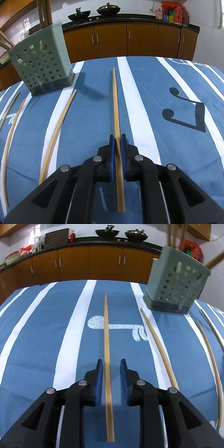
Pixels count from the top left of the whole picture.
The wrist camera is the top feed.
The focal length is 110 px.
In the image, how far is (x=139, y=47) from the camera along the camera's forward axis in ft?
3.754

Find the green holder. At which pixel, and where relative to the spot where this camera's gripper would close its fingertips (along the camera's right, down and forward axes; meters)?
(40, 63), offset (-0.156, -0.135, 0.036)

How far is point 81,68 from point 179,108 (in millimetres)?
264

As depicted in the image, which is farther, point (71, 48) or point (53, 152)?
point (71, 48)

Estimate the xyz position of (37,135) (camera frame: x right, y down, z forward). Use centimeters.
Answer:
(-12.5, 3.9, 14.3)

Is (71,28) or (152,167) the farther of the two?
(71,28)

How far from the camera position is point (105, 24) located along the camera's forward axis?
35.32 inches

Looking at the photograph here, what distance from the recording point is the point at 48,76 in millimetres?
193

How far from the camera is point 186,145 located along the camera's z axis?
0.366 ft

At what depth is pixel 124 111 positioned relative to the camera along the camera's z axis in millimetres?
161

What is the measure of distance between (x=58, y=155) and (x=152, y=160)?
0.121 meters

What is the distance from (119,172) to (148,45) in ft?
4.795

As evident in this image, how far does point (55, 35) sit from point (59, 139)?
0.178 metres

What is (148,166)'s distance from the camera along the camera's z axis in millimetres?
62

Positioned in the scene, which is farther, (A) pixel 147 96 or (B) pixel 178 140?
(A) pixel 147 96

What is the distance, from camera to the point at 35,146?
130 mm

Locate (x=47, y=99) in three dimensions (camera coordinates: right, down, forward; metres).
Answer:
(-0.143, -0.027, 0.201)

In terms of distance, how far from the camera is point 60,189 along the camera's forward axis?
1.65 inches
